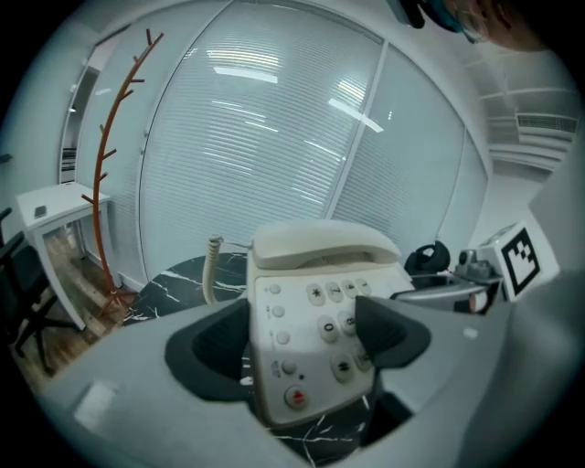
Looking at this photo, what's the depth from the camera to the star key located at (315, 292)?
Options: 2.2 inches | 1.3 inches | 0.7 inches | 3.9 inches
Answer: 3.9 inches
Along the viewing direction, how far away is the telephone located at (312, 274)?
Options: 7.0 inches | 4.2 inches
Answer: 4.2 inches
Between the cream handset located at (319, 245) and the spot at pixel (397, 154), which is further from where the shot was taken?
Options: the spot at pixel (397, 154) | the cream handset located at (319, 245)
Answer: the spot at pixel (397, 154)
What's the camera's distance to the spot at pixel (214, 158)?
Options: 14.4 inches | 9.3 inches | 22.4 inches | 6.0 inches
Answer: 22.4 inches
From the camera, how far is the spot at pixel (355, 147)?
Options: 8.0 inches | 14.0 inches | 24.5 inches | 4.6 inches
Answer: 24.5 inches
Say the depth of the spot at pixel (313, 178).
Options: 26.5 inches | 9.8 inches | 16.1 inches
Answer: 26.5 inches
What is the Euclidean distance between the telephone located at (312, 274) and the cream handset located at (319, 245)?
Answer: 1.0 inches
